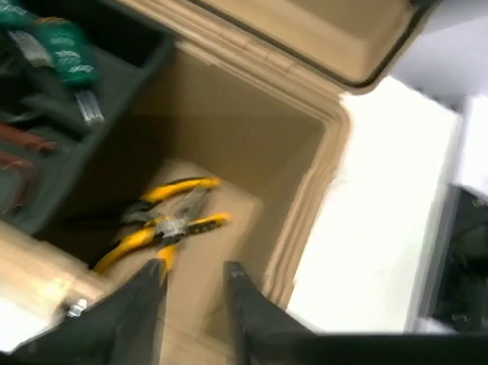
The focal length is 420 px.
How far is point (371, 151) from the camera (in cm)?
56.6
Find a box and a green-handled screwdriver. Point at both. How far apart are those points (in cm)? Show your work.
Box: pixel (279, 36), depth ~ 33.8 cm
Green-handled screwdriver: pixel (63, 40), depth ~ 34.5 cm
Gap in the image plane ~ 17.8 cm
Depth gap = 34.5 - 33.8 = 0.7 cm
Total distance = sqrt(gap in the image plane**2 + depth gap**2) = sqrt(17.8**2 + 0.7**2) = 17.8 cm
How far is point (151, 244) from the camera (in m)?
0.443
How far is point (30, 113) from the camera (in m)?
0.321
